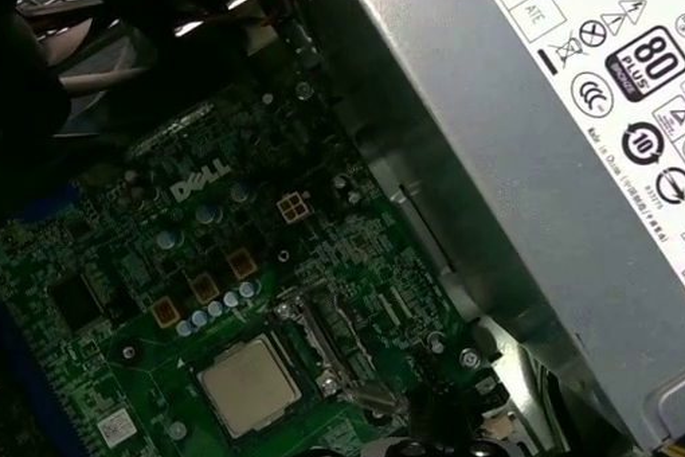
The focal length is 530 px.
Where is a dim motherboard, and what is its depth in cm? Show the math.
Location: (223, 305)
Opposite edges: (17, 375), (406, 227)
Size in the image = √((406 − 17)² + (375 − 227)²) = 416 px
True size ≈ 16.7 cm
Depth = focal length × true size / size in the image = 530 × 16.7 / 416 = 21.3 cm
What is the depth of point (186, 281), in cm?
22.2
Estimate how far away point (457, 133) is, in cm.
8.5
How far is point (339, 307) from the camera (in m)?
0.222
